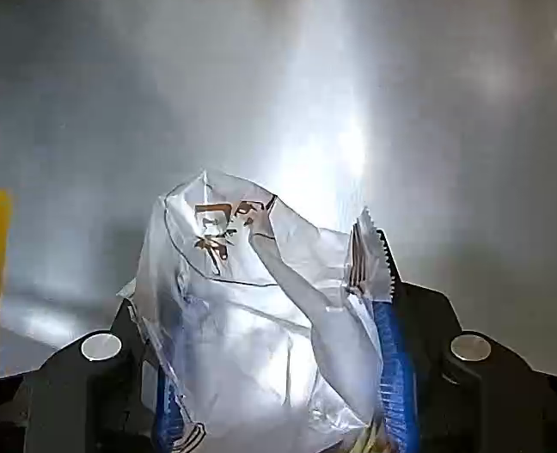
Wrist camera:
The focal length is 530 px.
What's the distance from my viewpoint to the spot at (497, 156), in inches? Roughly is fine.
8 inches
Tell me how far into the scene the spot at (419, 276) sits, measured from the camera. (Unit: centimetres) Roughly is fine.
19 centimetres
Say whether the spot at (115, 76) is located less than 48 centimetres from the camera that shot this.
Yep
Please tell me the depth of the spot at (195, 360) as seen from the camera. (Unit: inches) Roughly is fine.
4 inches
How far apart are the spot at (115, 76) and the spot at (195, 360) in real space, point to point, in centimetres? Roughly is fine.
23 centimetres
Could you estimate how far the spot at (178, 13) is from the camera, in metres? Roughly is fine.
0.29 metres
